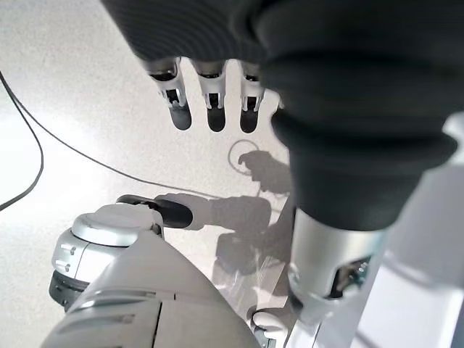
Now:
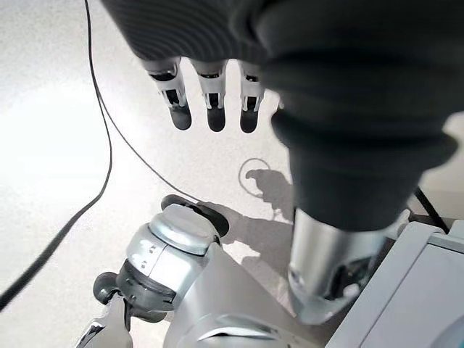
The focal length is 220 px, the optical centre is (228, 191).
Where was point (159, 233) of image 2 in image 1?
[80, 234]
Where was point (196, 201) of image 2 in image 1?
[153, 196]
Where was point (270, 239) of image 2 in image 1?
[236, 216]
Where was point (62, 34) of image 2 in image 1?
out of view
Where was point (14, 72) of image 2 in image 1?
out of view
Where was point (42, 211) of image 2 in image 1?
out of view
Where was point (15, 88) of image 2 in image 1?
out of view
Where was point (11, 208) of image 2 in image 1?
out of view
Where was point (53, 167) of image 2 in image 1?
out of view
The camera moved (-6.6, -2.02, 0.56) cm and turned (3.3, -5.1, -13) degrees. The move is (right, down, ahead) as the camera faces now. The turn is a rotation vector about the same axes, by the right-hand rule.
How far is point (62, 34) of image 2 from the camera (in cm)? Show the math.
Match in image 1: out of view, so can't triangulate
Estimated depth ≈ 53.9 cm
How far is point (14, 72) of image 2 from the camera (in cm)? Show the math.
Match in image 1: out of view, so can't triangulate
Estimated depth ≈ 52.2 cm
